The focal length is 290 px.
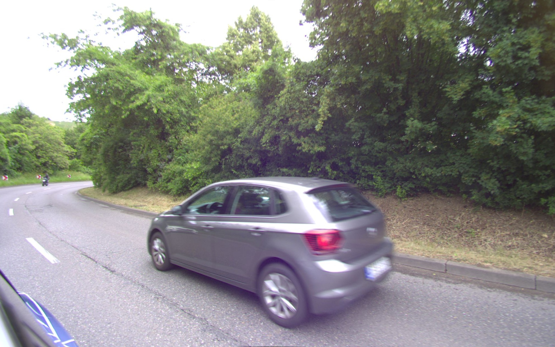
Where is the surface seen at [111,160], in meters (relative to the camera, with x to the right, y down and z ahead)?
(-11.53, -0.80, 20.59)

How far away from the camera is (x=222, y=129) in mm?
10182

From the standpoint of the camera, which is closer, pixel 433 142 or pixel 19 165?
pixel 433 142

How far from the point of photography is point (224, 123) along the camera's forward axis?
10535 mm

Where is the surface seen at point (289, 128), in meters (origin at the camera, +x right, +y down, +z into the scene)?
(0.51, -1.35, 9.18)

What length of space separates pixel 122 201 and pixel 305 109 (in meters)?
12.4

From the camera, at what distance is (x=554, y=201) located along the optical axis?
5029mm

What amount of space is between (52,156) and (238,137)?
54.5 m

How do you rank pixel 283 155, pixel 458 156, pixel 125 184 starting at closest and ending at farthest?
pixel 458 156 < pixel 283 155 < pixel 125 184

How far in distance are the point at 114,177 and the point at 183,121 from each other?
29.7ft

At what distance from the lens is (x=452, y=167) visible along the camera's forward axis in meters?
7.08

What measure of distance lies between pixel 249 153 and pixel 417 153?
5.54m

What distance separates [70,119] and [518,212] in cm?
2338

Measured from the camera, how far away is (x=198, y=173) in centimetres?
1228

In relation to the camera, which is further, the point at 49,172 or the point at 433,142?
the point at 49,172

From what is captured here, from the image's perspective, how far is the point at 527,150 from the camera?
15.8ft

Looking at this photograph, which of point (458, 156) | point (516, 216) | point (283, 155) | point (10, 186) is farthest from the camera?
point (10, 186)

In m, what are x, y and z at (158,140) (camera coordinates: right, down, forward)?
(-6.09, -1.67, 15.36)

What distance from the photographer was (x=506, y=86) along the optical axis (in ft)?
17.7

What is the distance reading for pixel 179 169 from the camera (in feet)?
42.0

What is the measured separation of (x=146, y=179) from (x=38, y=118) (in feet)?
162

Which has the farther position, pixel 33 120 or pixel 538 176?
pixel 33 120

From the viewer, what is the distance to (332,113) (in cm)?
653
